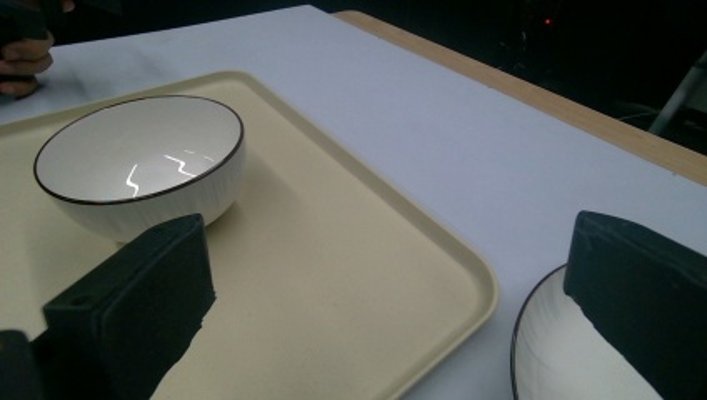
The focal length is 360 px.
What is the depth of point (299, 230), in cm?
25.3
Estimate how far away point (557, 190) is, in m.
0.295
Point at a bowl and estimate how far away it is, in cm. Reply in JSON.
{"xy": [142, 157], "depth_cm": 25.4}
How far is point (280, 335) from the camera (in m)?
0.195
